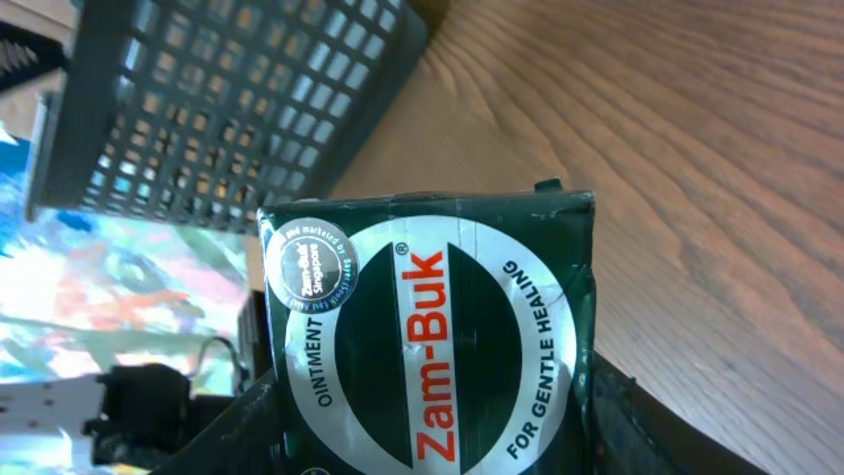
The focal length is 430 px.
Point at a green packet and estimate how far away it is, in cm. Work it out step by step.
Location: (431, 285)
Opposite edges: (272, 337), (593, 332)
Span in the image = √((593 - 272)² + (337 - 332)²) = 321 px
True span ≈ 5.8 cm
Depth = focal length × true span / span in the image = 430 × 5.8 / 321 = 7.8 cm
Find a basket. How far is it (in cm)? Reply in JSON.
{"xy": [209, 120], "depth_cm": 42.0}
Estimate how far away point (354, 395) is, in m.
0.078
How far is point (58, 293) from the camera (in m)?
0.909
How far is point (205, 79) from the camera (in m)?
0.390
